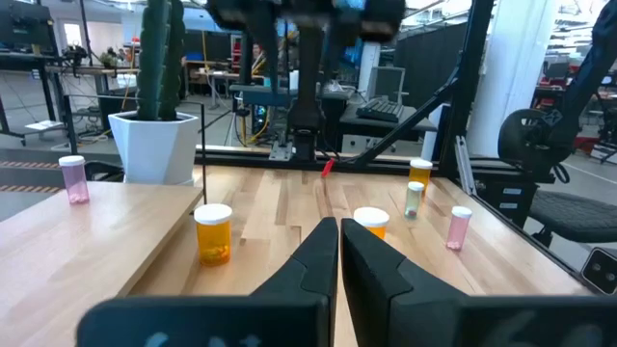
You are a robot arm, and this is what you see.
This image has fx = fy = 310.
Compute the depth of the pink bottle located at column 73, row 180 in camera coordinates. about 18.1 in
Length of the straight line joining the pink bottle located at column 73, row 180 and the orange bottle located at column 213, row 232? about 9.6 in
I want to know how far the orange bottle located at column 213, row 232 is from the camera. about 16.0 in
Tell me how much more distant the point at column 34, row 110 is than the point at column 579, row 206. about 40.3 in
